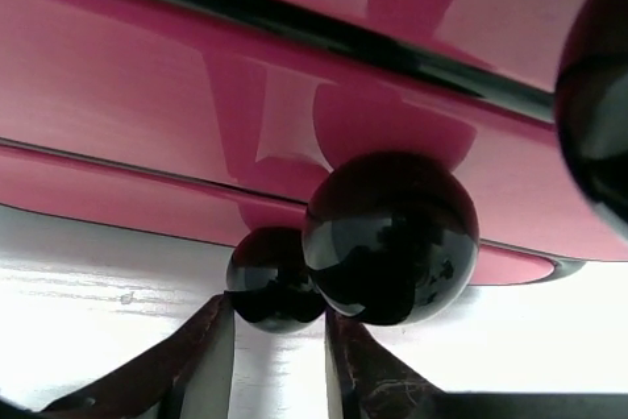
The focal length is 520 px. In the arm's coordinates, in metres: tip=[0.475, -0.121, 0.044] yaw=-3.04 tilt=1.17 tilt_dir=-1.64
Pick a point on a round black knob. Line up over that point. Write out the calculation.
Round black knob: pixel (391, 223)
Going straight down, the gripper lands at: (279, 309)
Error right in the image: about -0.010 m (as if seen from straight overhead; perspective puts the point's pixel right of the landing spot)
Error up in the image: about 0.003 m
Image right, in the arm's axes = (cos(yaw), sin(yaw)) = (cos(-3.04), sin(-3.04)) = (-0.995, -0.101)
Image up, in the arm's axes = (-sin(yaw), cos(yaw)) = (0.101, -0.995)
Move = error right * image right + error up * image up = -0.010 * (-0.995, -0.101) + 0.003 * (0.101, -0.995) = (0.010, -0.002) m
Goal = tip + move = (0.475, -0.121) + (0.010, -0.002) = (0.485, -0.123) m
Distance to move = sqrt(0.010^2 + (-0.002)^2) = 0.010 m
Already lined up (within 0.02 m)? 0.010 < 0.02, so yes
